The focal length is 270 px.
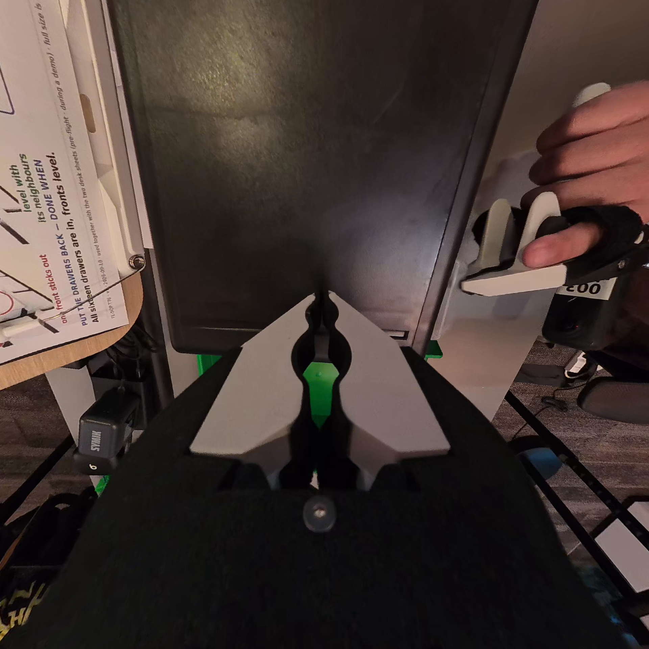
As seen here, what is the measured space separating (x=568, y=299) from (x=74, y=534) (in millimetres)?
1351

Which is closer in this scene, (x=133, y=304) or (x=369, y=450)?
(x=369, y=450)

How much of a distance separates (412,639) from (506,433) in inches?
73.59

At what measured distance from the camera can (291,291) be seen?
0.15 metres

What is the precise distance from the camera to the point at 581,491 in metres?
1.86

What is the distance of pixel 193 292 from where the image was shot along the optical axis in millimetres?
149

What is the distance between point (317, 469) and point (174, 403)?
1.341 ft

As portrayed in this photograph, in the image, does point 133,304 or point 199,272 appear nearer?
point 199,272

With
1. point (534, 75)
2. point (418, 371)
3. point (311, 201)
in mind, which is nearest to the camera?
point (418, 371)

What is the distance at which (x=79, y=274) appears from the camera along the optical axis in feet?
0.65

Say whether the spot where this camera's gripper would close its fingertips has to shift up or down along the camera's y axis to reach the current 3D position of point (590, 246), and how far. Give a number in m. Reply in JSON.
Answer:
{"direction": "up", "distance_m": 0.035}

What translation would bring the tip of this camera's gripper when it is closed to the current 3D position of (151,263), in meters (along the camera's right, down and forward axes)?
(-0.221, -0.063, 0.195)

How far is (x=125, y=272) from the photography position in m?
0.22

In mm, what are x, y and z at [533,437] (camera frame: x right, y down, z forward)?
(1161, 625, 1510)

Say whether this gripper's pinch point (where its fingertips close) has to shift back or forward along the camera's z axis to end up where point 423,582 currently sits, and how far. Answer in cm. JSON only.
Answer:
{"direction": "back", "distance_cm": 11.1}

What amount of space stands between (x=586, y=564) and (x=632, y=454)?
1459mm

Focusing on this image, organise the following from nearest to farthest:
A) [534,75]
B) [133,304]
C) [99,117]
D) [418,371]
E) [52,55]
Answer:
[418,371], [52,55], [99,117], [133,304], [534,75]

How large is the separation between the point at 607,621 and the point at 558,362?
5.452 feet

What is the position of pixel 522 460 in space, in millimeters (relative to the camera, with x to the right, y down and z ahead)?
(1083, 743, 1490)

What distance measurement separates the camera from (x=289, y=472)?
403 mm

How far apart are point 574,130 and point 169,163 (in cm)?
23.8

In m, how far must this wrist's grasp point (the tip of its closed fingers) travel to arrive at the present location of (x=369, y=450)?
0.10

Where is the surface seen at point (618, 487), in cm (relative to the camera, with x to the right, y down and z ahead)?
(200.5, 111.4, 186.0)

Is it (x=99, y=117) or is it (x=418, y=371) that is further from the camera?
(x=99, y=117)

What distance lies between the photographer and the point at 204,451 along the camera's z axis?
2.52 inches

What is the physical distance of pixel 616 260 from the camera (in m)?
0.17

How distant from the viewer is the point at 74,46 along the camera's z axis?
0.16m
